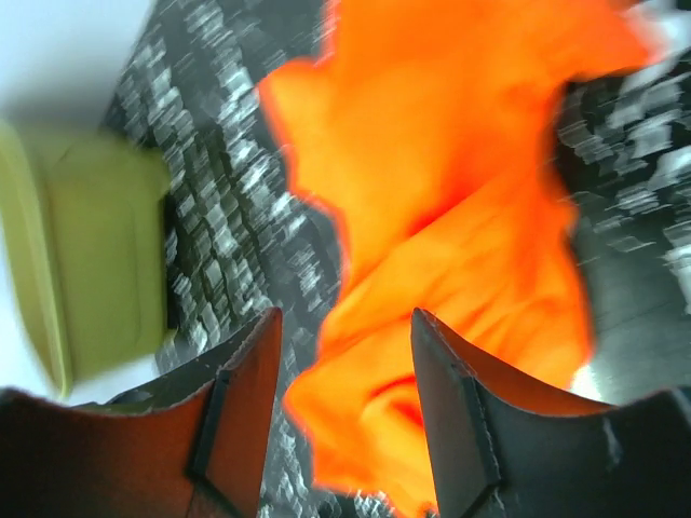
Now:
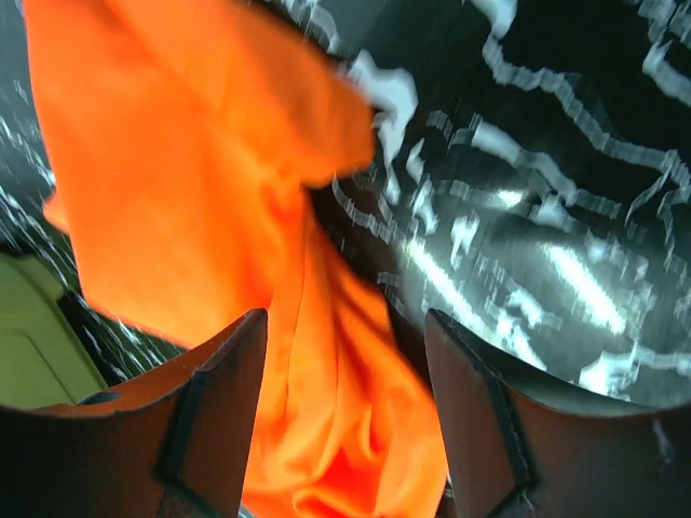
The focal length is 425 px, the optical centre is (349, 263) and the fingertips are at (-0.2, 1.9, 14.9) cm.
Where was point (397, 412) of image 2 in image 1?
[542, 319]
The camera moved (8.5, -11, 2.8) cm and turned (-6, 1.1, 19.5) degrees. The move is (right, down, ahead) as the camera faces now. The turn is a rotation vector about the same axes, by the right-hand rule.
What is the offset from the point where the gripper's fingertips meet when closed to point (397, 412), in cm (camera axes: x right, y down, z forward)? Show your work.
Match in image 1: (542, 319)
Lens distortion: small
Corrected for the turn = (542, 319) rotated by (6, -1.1, -19.5) degrees = (532, 209)
Parallax in y = 209 - 412 = -203 px
Pixels from centre = 209 - 263 = -54 px
Depth = (focal length * move down - pixels from centre * move ahead) / parallax = (425 * (-11) - (-54) * 2.8) / (-203) = (-4675 - (-151.2)) / (-203) = -4523.8 / (-203) = 22.3 cm
Right of the camera = (x - centre x) * depth / focal length = (397 - 349) * 22.3 / 425 = 2.5 cm
Down from the camera = (y - centre y) * depth / focal length = (412 - 263) * 22.3 / 425 = 7.8 cm
From the fingertips = (right, down, depth) - fingertips = (2.5, 7.8, 22.3) - (-0.2, 1.9, 14.9) = (2.7, 5.9, 7.4) cm
Between the fingers? no
